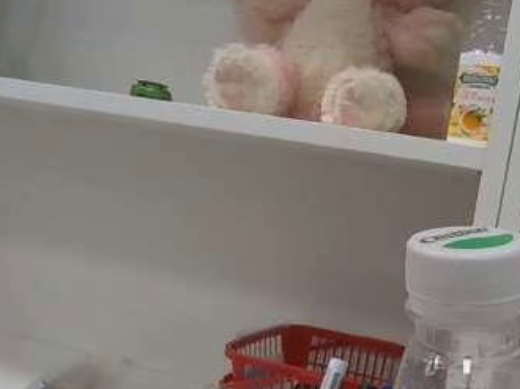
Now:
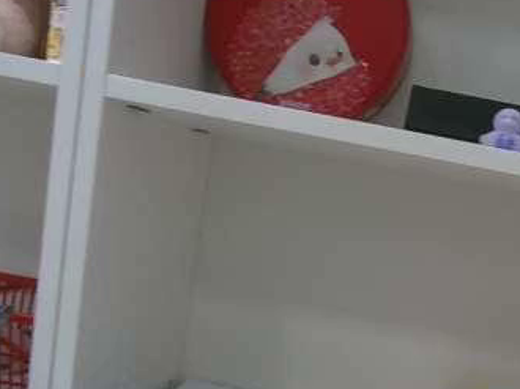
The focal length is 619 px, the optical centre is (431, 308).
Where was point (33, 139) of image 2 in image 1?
[364, 200]
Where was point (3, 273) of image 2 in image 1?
[330, 330]
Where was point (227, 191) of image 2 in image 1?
out of view
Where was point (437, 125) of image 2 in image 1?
out of view
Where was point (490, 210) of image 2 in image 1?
out of view
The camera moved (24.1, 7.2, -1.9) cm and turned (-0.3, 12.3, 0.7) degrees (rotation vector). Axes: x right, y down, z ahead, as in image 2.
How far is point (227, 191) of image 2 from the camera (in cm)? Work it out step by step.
In image 1: out of view, so can't triangulate
Estimated depth ≈ 74.9 cm
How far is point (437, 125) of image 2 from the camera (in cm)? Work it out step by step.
In image 1: out of view, so can't triangulate
Estimated depth ≈ 63.6 cm
